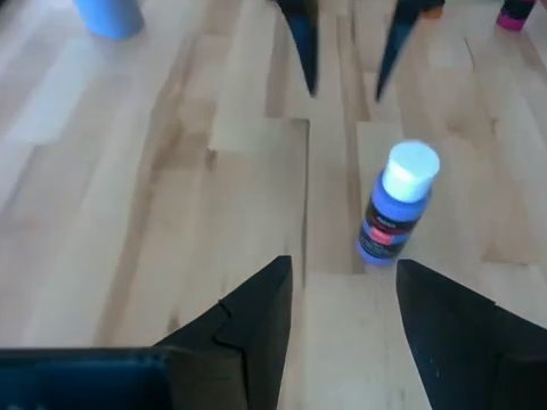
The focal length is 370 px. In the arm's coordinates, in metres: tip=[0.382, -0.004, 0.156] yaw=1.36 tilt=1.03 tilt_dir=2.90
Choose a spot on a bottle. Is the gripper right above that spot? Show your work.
Bottle: pixel (398, 205)
Where the gripper would land: (319, 390)
Offset right in the picture ≈ 0.040 m
Offset up in the picture ≈ 0.077 m
Picture right, in the arm's axes = (cos(yaw), sin(yaw)) = (cos(1.36), sin(1.36)) = (0.209, 0.978)
Picture up, in the arm's axes = (-sin(yaw), cos(yaw)) = (-0.978, 0.209)
Move = offset right × picture right + offset up × picture up = 0.040 × (0.209, 0.978) + 0.077 × (-0.978, 0.209) = (-0.067, 0.055) m
Goal = tip + move = (0.382, -0.004) + (-0.067, 0.055) = (0.315, 0.051) m
Distance to move = √((-0.067)² + 0.055²) = 0.087 m
Lined up (within 0.02 m)? 0.087 ≥ 0.02, so no
